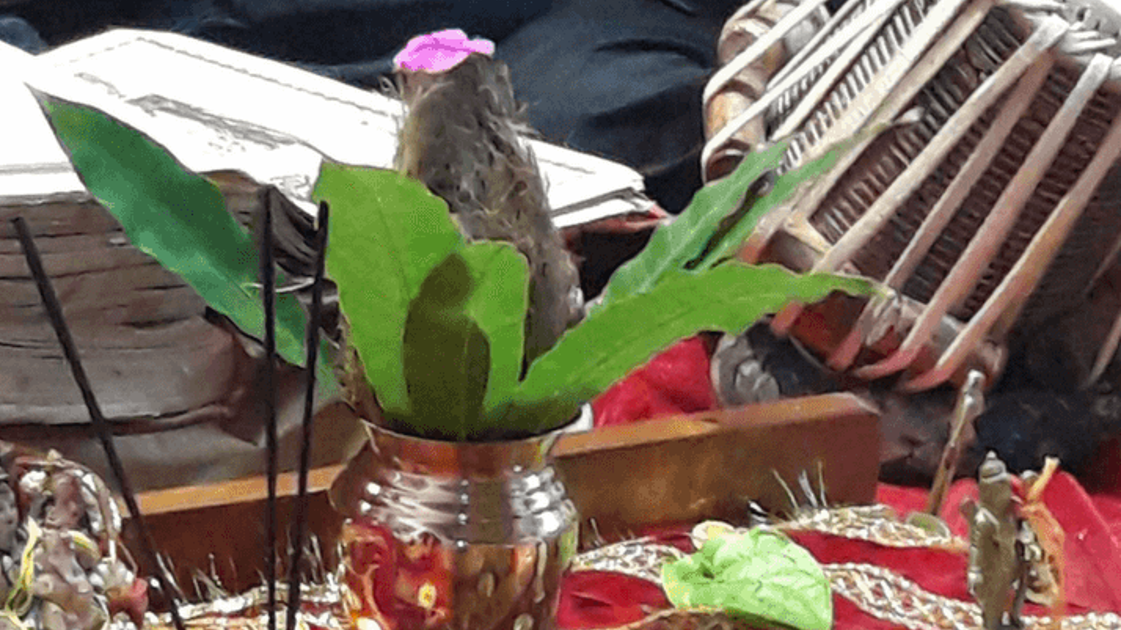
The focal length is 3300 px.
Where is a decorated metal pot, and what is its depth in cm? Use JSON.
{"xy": [452, 542], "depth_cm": 134.7}
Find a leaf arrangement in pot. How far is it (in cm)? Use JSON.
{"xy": [457, 332], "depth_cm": 130.6}
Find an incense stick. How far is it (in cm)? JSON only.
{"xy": [272, 479], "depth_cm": 115.3}
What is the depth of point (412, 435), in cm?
135.3
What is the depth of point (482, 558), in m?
1.35
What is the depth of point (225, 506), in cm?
148.7
